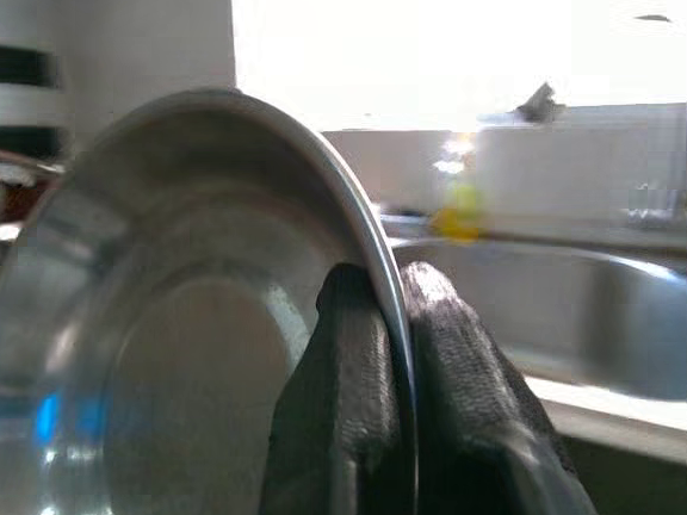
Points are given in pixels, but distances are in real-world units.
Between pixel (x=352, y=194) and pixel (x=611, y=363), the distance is 74.2 centimetres.
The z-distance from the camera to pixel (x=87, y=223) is 16.7 centimetres.
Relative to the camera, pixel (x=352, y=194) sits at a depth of 8.7 centimetres.
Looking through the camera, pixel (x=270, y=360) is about 13.6 centimetres away.
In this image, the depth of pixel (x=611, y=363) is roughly 70.1 centimetres.
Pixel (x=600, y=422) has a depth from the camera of 31.1 centimetres.
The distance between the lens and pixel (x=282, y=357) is 13.3 centimetres.
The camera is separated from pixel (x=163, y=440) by 15.4 centimetres.
